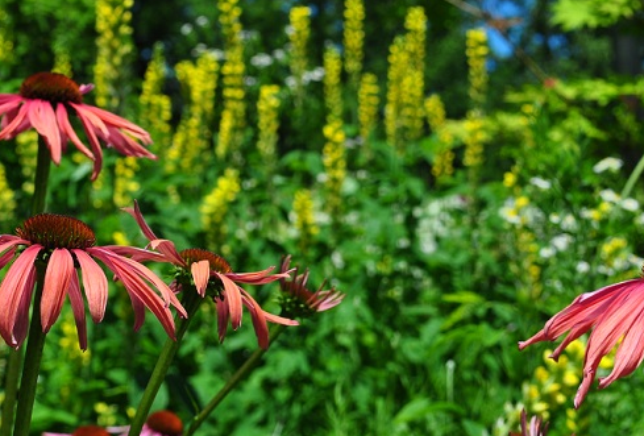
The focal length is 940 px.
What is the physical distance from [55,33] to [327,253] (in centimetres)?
324

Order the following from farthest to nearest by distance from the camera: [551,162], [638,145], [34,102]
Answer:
[638,145] > [551,162] > [34,102]

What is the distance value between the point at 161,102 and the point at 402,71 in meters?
1.42

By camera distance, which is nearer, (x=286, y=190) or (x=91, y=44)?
(x=286, y=190)

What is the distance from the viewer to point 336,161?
4354mm

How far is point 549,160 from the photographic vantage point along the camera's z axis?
2.95 meters

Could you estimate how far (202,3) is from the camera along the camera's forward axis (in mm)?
29250

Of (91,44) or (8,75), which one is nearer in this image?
(8,75)

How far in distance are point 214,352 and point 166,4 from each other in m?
24.6

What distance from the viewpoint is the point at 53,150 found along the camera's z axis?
1.37 m

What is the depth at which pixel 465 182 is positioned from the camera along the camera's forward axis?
5.38m

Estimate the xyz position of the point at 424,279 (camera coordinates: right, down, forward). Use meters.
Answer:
(0.55, 0.33, 5.02)

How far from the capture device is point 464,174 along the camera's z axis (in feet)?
17.8

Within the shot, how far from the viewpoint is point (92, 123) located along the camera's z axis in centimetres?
148

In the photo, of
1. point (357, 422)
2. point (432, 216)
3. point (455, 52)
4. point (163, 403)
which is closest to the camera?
point (163, 403)

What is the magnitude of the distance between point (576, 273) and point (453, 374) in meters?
0.70

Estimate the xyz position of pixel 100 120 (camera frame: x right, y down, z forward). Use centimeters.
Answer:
(-35, -15, 150)

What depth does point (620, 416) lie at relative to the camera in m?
3.44

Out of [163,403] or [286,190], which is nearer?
[163,403]

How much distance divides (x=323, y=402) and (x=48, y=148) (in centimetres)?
278

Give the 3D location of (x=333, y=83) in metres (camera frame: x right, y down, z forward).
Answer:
(0.07, -0.81, 5.68)

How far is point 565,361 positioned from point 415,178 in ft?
8.36

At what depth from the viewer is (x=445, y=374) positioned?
3.70 m
